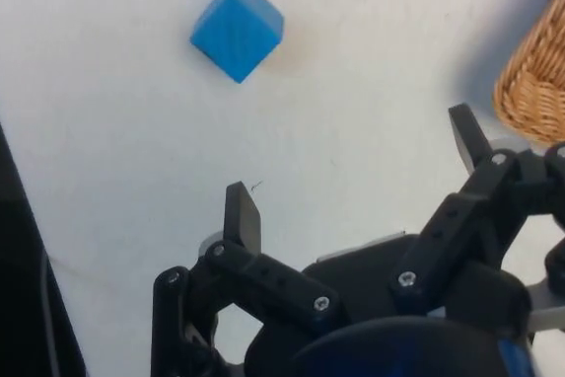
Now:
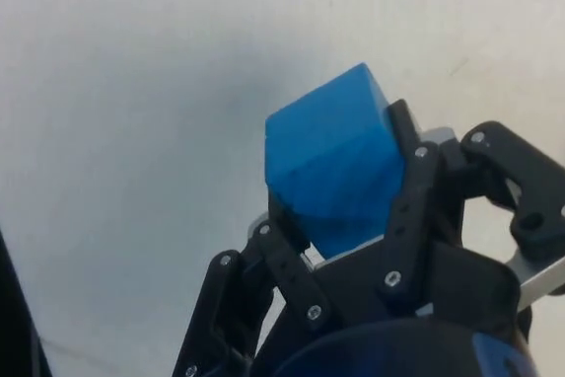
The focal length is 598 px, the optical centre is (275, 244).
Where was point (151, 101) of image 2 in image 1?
[123, 60]
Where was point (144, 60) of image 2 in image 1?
[115, 29]
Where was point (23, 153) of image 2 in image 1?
[32, 108]
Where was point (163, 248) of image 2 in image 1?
[142, 182]
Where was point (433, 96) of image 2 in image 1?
[327, 44]
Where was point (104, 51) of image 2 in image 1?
[86, 24]
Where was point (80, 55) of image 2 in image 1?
[70, 28]
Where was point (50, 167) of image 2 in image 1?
[53, 118]
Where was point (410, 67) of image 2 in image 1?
[307, 23]
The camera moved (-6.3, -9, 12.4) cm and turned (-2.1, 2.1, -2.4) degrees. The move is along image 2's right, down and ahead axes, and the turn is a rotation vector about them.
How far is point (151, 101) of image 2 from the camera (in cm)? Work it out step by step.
Match in image 1: (123, 60)
Lens distortion: small
Without the rotation = (123, 60) rotated by (2.1, -2.1, 2.4) degrees = (106, 27)
Shift in y = 27 − 101 = -74 px
Pixels from centre = 27 − 244 = -217 px
Depth = (focal length × move down − pixels from centre × move ahead) / shift = (598 × (-9) − (-217) × 12.4) / (-74) = (-5382 − (-2690.8)) / (-74) = -2691.2 / (-74) = 36.4 cm
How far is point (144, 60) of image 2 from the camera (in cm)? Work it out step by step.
Match in image 1: (115, 29)
Lens distortion: small
Without the rotation = (115, 29) rotated by (2.1, -2.1, 2.4) degrees = (99, -6)
Shift in y = -6 − 60 = -66 px
Pixels from centre = -6 − 244 = -250 px
Depth = (focal length × move down − pixels from centre × move ahead) / shift = (598 × (-9) − (-250) × 12.4) / (-66) = (-5382 − (-3100)) / (-66) = -2282 / (-66) = 34.6 cm
